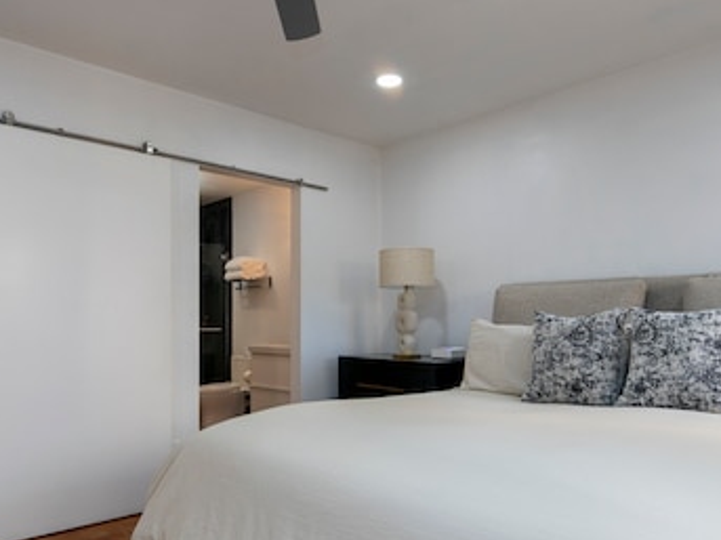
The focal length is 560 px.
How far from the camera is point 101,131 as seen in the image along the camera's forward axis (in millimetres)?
3240

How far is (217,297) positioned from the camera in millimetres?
6143

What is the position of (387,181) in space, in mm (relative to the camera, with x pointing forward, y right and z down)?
(4633, 222, -690)

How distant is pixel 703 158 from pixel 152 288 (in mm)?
3060

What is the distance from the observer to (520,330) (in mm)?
2907

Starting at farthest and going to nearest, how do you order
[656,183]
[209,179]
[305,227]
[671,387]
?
[209,179] > [305,227] > [656,183] > [671,387]

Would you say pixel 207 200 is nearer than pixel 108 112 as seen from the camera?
No

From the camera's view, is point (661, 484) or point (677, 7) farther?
point (677, 7)

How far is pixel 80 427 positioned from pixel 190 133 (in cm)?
185

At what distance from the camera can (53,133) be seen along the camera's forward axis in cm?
305

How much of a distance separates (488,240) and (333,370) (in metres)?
1.50

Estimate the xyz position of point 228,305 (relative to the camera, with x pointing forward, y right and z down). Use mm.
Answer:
(6034, -1416, 408)

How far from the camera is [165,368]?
10.9 ft

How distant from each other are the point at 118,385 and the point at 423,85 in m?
2.48

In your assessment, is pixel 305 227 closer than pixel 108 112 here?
No

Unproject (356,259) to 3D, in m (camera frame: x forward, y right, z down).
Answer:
(4.45, -0.03, -0.06)

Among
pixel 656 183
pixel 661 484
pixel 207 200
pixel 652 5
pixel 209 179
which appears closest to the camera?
pixel 661 484

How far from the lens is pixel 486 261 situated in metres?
3.82

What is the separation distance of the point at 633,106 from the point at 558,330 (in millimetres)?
1443

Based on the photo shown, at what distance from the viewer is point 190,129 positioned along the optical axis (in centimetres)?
359

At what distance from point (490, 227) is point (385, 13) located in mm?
1639

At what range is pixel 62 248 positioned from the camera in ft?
9.94

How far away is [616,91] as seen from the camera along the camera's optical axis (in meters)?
3.24
